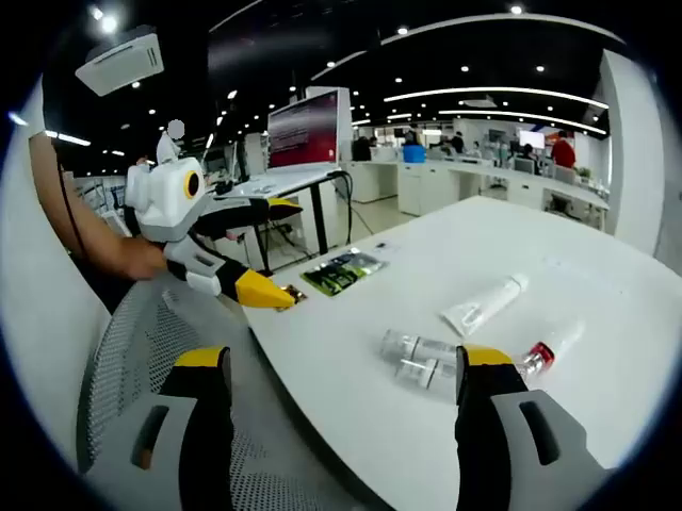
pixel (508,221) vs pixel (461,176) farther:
pixel (461,176)
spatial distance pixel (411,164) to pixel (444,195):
0.60 meters
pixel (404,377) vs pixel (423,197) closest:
pixel (404,377)
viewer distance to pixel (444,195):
2.57 meters
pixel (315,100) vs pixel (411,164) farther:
pixel (411,164)
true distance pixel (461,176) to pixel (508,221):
2.40 meters
